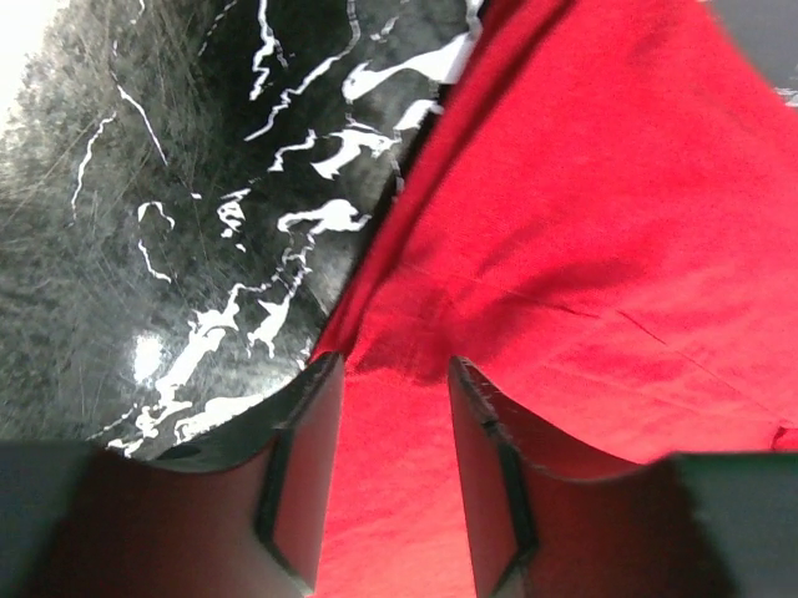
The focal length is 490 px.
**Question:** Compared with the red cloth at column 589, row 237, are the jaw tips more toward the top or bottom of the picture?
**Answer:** bottom

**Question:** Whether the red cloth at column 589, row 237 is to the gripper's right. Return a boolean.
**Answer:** true

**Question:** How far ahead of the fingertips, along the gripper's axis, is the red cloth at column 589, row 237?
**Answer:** approx. 0.036m

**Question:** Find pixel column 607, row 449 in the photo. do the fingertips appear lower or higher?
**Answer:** higher

